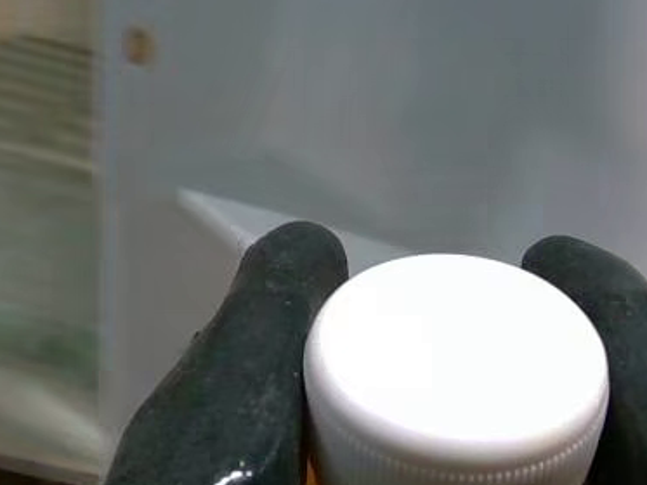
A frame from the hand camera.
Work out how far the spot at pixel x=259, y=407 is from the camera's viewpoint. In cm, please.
Looks like 6.1 cm.
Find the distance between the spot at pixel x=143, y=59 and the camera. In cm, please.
The camera is 28.3 cm from the spot at pixel x=143, y=59.
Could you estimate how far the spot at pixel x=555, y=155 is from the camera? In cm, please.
It's 23.4 cm away.
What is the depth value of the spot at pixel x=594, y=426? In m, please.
Roughly 0.059 m.
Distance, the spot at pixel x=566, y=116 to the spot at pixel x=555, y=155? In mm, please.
Close to 13 mm.
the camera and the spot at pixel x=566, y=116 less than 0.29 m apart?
Yes.
